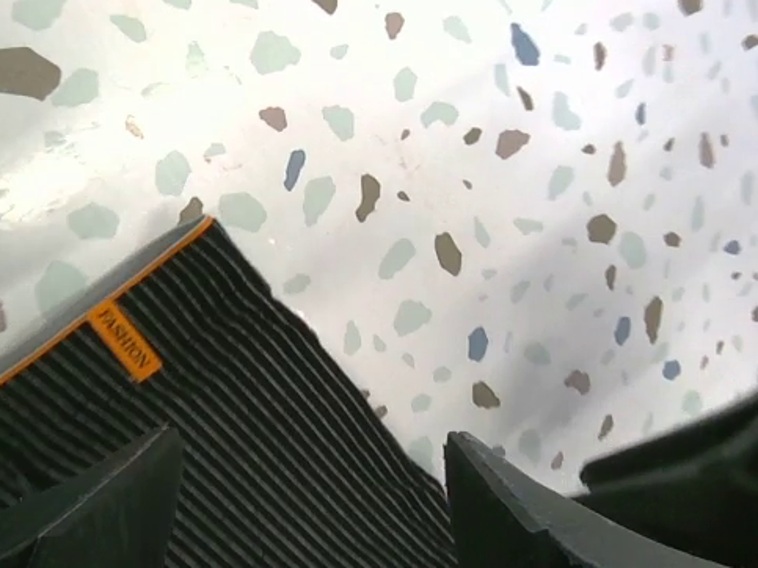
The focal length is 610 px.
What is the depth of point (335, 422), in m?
0.250
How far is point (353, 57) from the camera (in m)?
0.241
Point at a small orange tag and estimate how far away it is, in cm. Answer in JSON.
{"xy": [107, 319], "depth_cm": 20.1}
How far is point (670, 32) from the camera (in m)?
0.321
